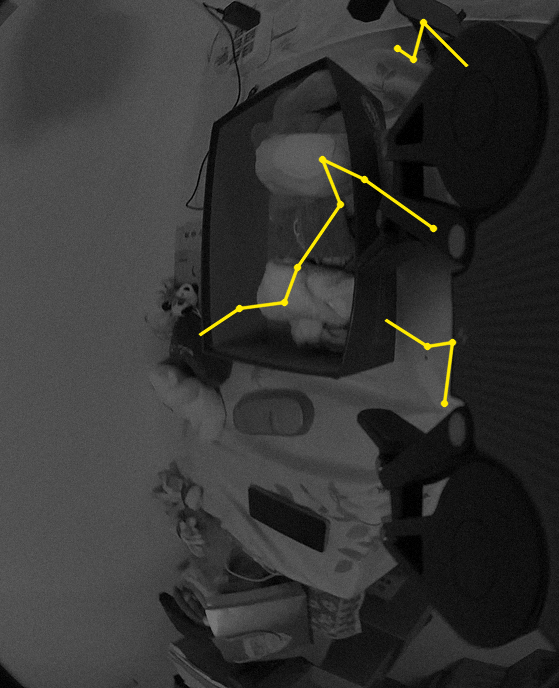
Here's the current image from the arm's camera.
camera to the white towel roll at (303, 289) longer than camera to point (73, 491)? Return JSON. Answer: {"result": false}
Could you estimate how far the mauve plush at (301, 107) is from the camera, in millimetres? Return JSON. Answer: {"result_mm": 280}
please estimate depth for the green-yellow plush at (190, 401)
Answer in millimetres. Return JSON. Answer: {"result_mm": 524}
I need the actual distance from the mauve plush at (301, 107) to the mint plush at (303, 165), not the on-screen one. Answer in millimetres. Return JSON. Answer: {"result_mm": 87}
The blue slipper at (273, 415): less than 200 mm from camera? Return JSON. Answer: {"result": false}
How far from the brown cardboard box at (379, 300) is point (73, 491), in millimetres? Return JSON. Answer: {"result_mm": 697}
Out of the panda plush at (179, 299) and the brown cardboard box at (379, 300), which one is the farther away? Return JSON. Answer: {"result": "panda plush"}
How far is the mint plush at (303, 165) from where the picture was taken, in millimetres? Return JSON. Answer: {"result_mm": 267}
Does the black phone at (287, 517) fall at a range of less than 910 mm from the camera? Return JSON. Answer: {"result": true}
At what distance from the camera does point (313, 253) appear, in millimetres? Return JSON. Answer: {"result_mm": 298}
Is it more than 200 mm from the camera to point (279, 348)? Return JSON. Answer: {"result": true}
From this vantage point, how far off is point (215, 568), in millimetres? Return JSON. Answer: {"result_mm": 569}
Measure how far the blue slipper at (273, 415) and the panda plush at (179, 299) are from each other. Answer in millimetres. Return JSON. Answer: {"result_mm": 281}
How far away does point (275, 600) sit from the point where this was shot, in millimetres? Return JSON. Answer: {"result_mm": 444}
